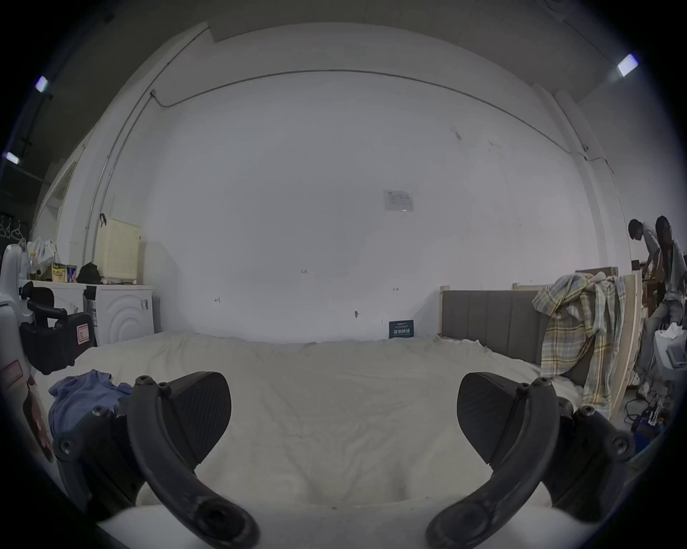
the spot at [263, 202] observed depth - 133 cm.
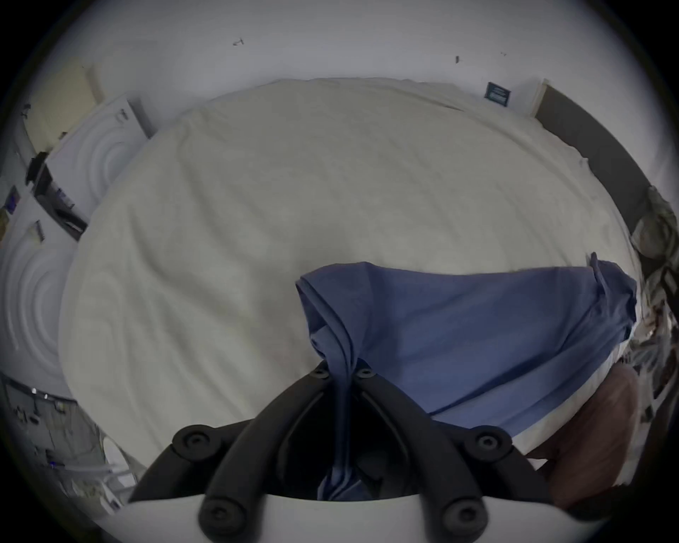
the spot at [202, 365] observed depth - 15 cm.
